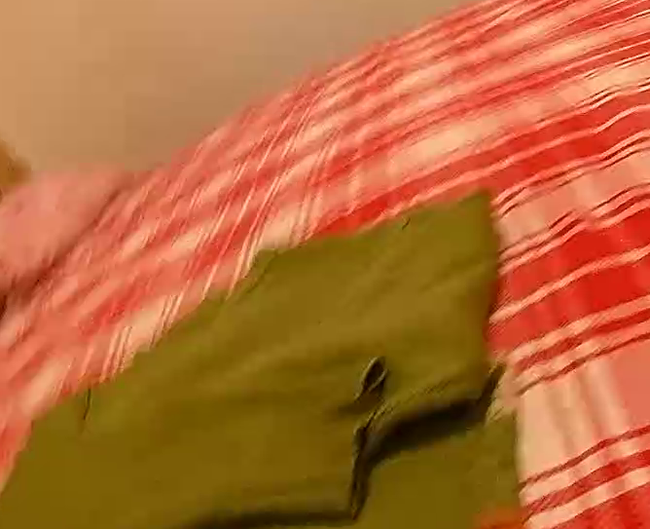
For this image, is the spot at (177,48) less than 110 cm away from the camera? Nope.
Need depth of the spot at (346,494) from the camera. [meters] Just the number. 0.215
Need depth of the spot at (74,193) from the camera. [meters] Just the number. 1.435
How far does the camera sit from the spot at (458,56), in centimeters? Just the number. 77.2
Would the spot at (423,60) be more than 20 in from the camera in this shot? Yep.
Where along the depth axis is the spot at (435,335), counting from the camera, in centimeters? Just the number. 25.3
